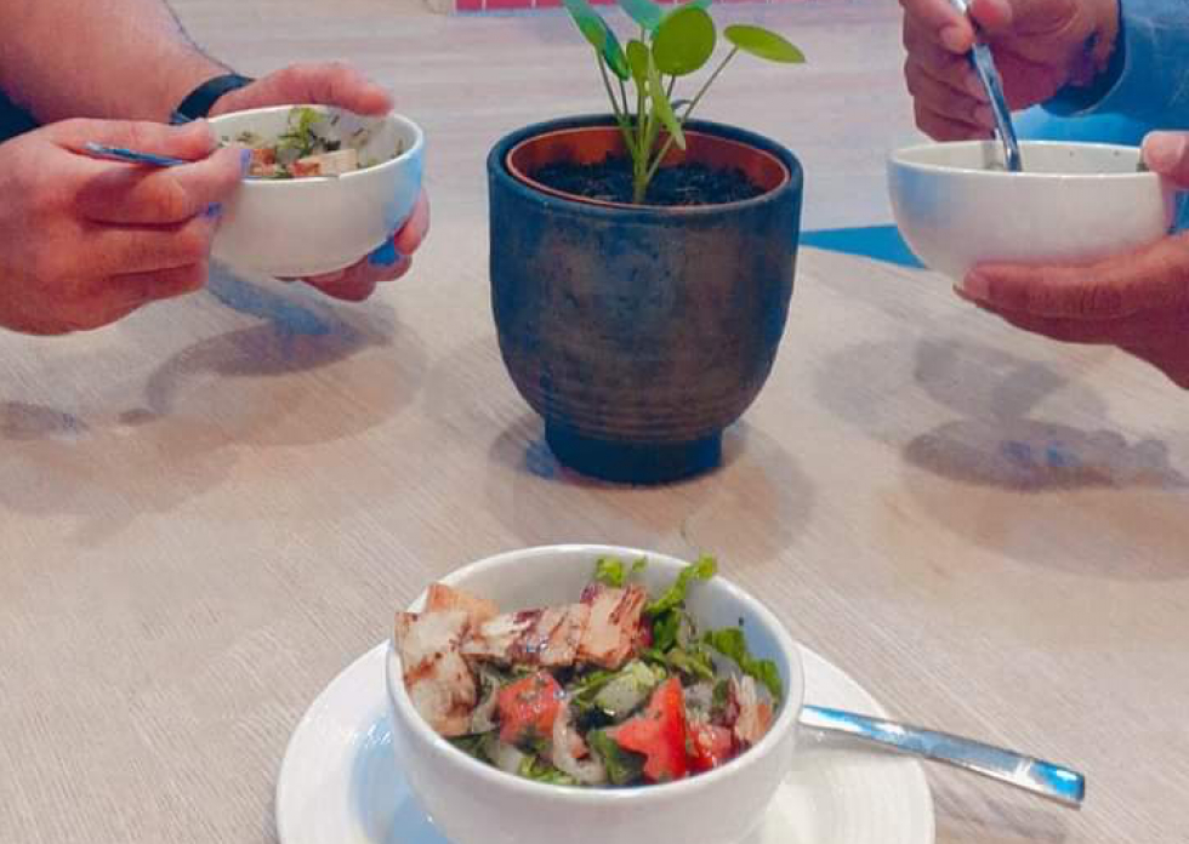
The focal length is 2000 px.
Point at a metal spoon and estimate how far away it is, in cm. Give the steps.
Pixel: (955, 753)
Edges: (802, 710), (1084, 790)
Size in pixels = √((1084 − 802)² + (790 − 710)²) = 293 px
Physical size ≈ 9.2 cm
Distance = focal length × physical size ÷ size in pixels = 2000 × 9.2 ÷ 293 = 62.8 cm
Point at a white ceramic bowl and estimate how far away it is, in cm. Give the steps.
Pixel: (1024, 204)
Edges: (893, 204), (1172, 204)
Size in pixels = 1172 − 893 = 279 px
Physical size ≈ 11.0 cm
Distance = focal length × physical size ÷ size in pixels = 2000 × 11.0 ÷ 279 = 78.9 cm
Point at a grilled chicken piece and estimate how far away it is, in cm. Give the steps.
Pixel: (532, 637)
Edges: (462, 648), (585, 628)
Size in pixels = √((585 − 462)² + (648 − 628)²) = 125 px
Physical size ≈ 3.8 cm
Distance = focal length × physical size ÷ size in pixels = 2000 × 3.8 ÷ 125 = 60.8 cm
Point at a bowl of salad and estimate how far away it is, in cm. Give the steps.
Pixel: (317, 188)
Edges: (215, 237), (424, 142)
Size in pixels = √((424 − 215)² + (237 − 142)²) = 230 px
Physical size ≈ 9.9 cm
Distance = focal length × physical size ÷ size in pixels = 2000 × 9.9 ÷ 230 = 86.1 cm
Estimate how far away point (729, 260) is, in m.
0.755
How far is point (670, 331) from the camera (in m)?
0.763
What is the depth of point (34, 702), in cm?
67.3
